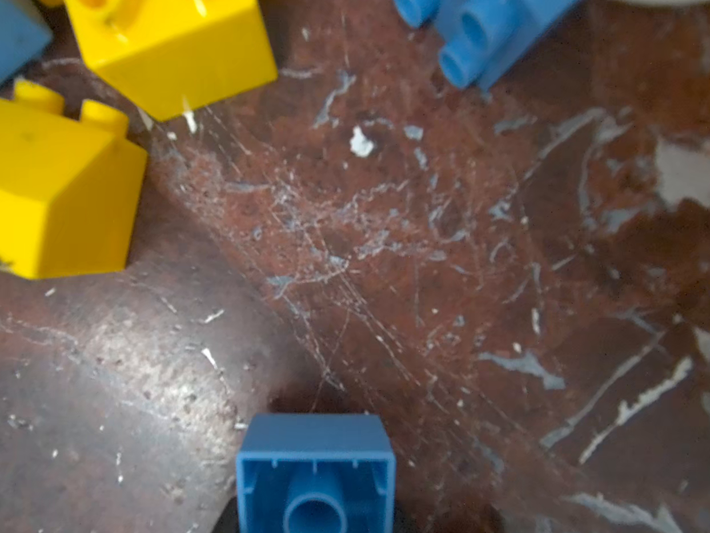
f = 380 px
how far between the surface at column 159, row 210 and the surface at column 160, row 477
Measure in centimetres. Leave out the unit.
6.7

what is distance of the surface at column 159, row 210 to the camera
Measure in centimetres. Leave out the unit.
9.4

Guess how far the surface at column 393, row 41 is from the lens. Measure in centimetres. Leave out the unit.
9.6

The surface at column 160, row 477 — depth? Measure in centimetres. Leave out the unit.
9.6

